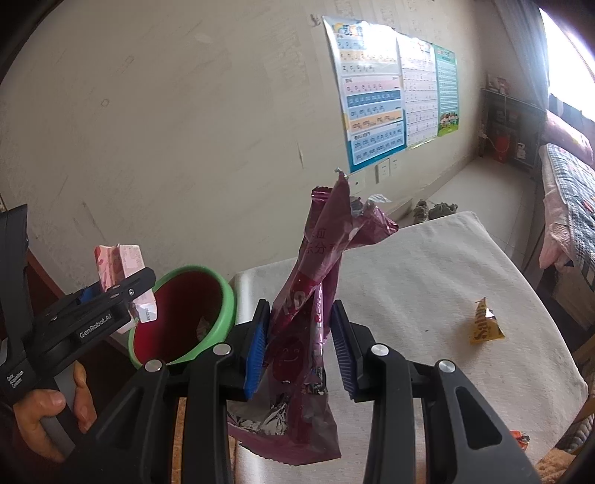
Question: What is the depth value of the white table near [428, 268]? (in inches) No need to be exact.
Answer: 14 in.

Question: How much distance separates the camera from the bin? (in inches) No need to be exact.
Answer: 14 in or so.

Question: Does this frame include the crumpled purple foil bag?
Answer: Yes.

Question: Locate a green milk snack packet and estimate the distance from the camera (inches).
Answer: I can't find the green milk snack packet in this picture.

